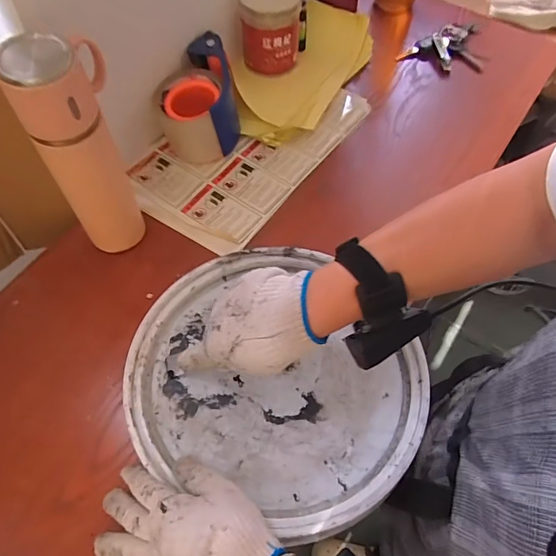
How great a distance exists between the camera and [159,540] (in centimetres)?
32.5

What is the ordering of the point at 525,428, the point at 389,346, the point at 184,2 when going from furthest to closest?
the point at 184,2 > the point at 389,346 > the point at 525,428

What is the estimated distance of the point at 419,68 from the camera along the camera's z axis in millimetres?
749

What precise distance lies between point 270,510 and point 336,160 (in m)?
0.45

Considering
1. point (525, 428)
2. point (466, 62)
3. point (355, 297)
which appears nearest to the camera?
point (525, 428)

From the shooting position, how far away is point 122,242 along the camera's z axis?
0.54 metres

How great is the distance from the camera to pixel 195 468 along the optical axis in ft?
1.20

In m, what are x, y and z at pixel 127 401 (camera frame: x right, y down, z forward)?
(-0.143, 0.121, 0.407)

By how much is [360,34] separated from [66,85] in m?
0.51

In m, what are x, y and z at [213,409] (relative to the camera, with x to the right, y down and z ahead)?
(-0.064, 0.132, 0.419)

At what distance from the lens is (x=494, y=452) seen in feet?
0.85

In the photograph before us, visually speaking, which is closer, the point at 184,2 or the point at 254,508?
the point at 254,508

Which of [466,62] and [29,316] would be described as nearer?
[29,316]

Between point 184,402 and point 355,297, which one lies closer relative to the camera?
point 355,297

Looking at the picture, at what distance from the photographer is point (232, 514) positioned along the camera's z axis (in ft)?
1.05

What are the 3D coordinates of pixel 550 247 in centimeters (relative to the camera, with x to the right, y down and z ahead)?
(19.8, -1.9, 32.5)

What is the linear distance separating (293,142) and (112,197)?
261 mm

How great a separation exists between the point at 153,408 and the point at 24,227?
0.34 m

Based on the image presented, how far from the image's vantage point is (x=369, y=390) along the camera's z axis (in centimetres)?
42.9

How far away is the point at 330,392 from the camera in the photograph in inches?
16.81

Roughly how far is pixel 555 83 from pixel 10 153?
2.974ft

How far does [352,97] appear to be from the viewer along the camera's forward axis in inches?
27.65

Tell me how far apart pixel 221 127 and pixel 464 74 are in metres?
0.40
